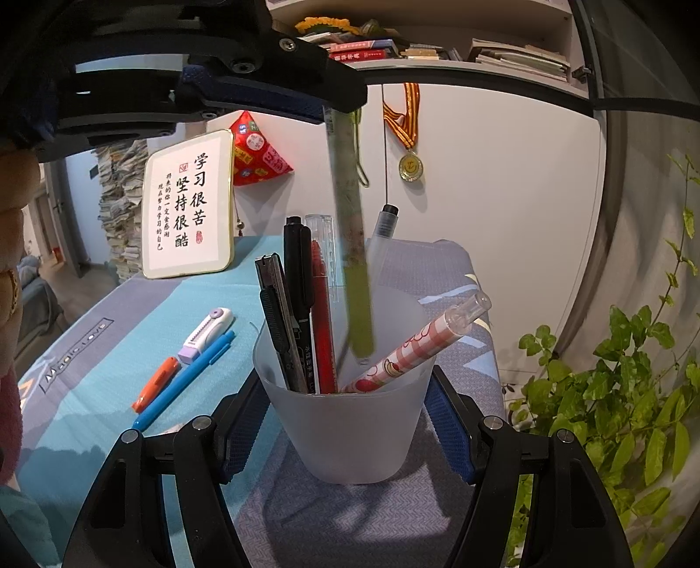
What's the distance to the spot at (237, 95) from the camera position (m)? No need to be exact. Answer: 0.06 meters
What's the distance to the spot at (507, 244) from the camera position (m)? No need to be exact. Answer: 0.54 meters
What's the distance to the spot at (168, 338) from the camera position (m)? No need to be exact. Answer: 0.25 meters
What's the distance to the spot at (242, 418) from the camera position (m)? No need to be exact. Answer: 0.08 meters
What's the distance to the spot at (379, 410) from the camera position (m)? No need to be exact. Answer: 0.09 meters
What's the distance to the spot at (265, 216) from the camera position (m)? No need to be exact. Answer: 0.70 meters
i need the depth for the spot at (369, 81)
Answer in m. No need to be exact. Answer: 0.46 meters
